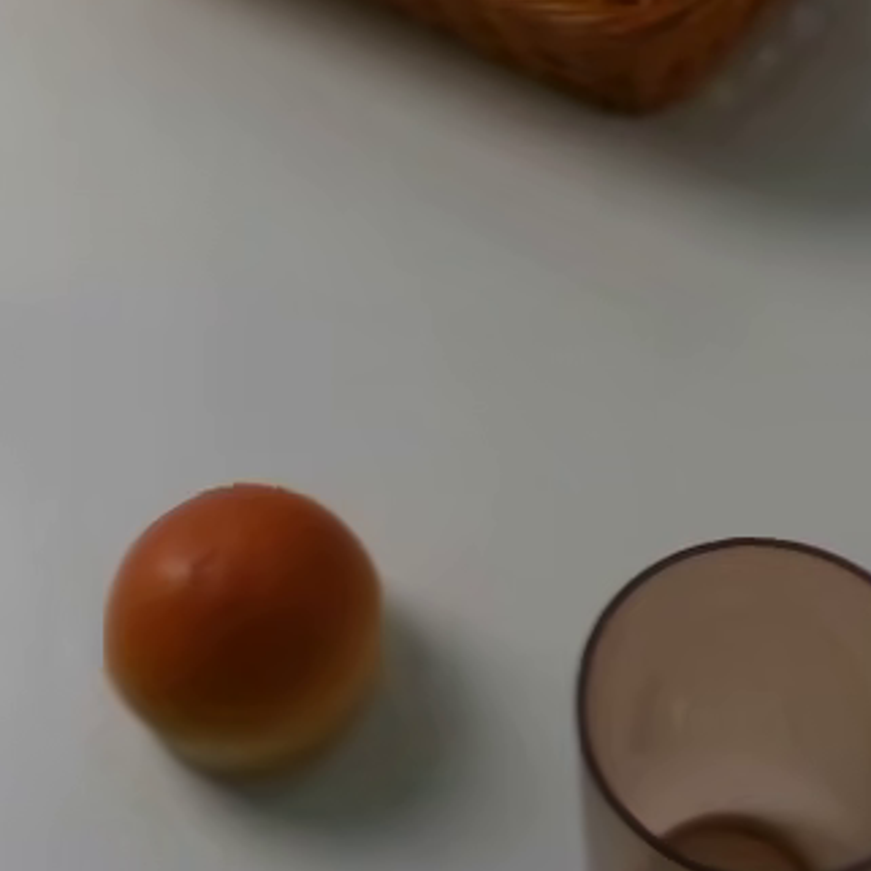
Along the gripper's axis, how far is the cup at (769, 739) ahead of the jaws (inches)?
Around 7.6 in

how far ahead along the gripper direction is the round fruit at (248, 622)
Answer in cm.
Around 21.3 cm

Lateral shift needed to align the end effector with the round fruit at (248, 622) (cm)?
Left by 4.8 cm

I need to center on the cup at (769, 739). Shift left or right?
Right

